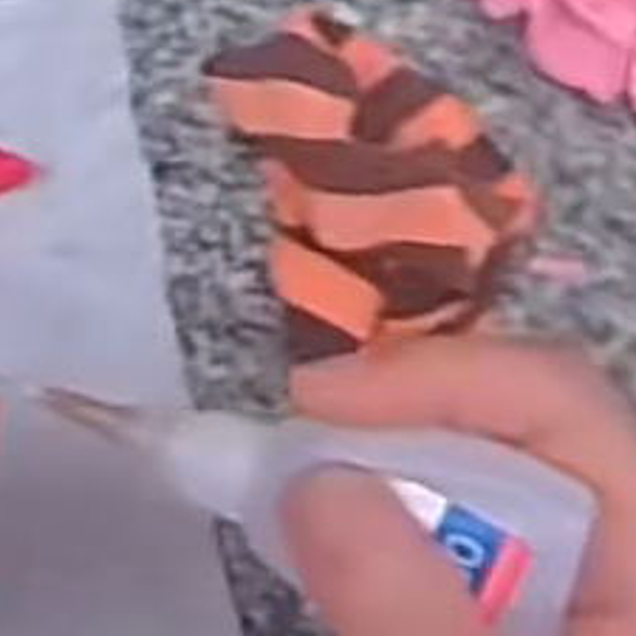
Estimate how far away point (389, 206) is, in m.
0.443
